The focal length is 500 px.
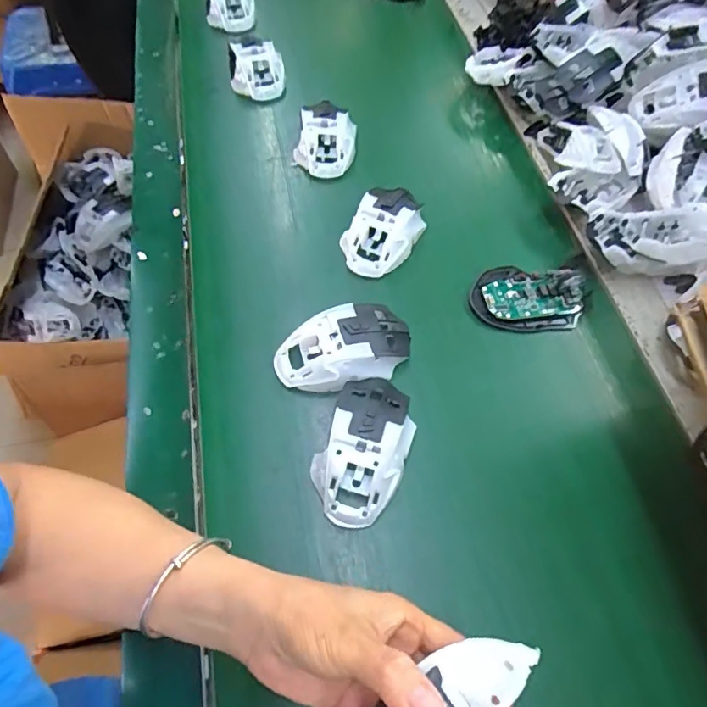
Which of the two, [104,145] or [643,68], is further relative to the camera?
[104,145]

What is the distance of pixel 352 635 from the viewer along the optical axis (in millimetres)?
248

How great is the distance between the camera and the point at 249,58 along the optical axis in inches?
24.19

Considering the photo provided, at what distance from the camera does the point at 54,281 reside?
2.748 ft

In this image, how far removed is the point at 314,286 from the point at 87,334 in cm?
55.6

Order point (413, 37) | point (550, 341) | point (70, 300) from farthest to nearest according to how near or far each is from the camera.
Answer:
point (413, 37) → point (70, 300) → point (550, 341)

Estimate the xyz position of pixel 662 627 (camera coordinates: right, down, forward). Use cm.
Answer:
(23.4, 20.7, 38.1)

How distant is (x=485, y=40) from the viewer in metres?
0.716

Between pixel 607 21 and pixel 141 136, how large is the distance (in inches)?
23.33

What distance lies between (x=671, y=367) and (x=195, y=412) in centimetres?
43.0

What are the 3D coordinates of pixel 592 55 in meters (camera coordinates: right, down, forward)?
(0.271, -0.337, 0.570)

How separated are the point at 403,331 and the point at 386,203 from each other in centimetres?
14.3

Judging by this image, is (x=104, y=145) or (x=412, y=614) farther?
(x=104, y=145)

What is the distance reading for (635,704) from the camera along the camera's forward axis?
14.22 inches

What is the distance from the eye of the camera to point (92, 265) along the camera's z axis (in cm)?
85.1

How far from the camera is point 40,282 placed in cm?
83.9

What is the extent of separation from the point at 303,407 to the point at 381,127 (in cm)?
99.4

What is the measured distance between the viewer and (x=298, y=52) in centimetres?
95.1

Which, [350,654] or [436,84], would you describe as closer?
[350,654]

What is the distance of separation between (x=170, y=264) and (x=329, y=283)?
157 millimetres

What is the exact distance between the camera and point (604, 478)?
17.20 inches

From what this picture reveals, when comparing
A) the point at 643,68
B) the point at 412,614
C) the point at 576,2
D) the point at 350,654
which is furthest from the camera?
the point at 576,2

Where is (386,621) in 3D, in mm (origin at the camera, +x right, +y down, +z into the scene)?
(18, 146, 275)
